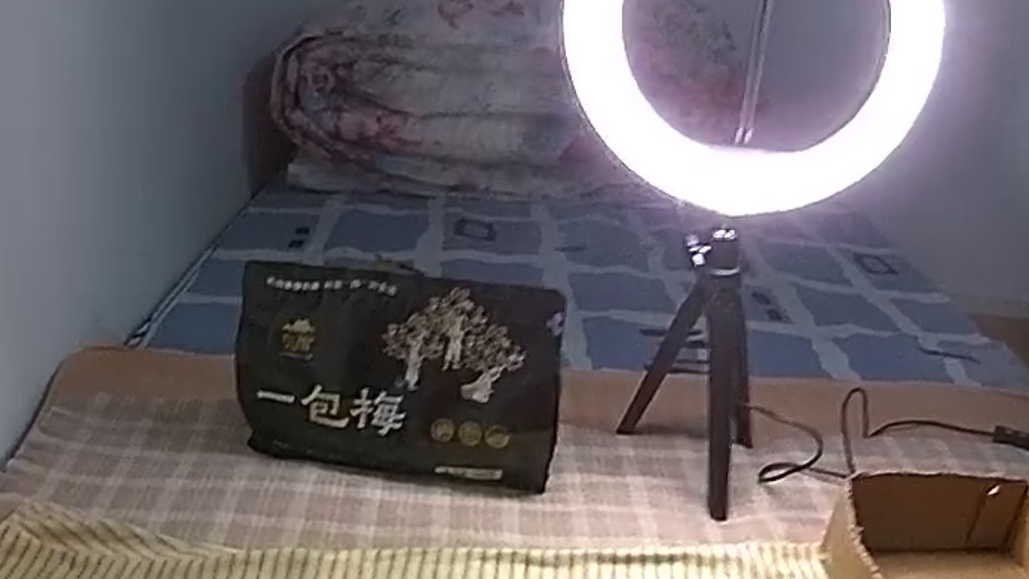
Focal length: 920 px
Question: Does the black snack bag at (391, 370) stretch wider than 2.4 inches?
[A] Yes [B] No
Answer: [A] Yes

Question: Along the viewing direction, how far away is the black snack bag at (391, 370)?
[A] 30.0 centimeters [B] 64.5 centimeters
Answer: [B] 64.5 centimeters

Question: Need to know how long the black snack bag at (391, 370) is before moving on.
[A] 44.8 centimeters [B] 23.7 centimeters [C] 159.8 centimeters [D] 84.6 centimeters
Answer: [B] 23.7 centimeters

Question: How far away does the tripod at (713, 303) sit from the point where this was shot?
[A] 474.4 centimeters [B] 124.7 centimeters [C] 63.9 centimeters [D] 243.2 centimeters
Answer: [C] 63.9 centimeters

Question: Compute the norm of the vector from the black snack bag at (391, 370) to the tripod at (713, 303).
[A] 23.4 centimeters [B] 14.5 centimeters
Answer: [A] 23.4 centimeters

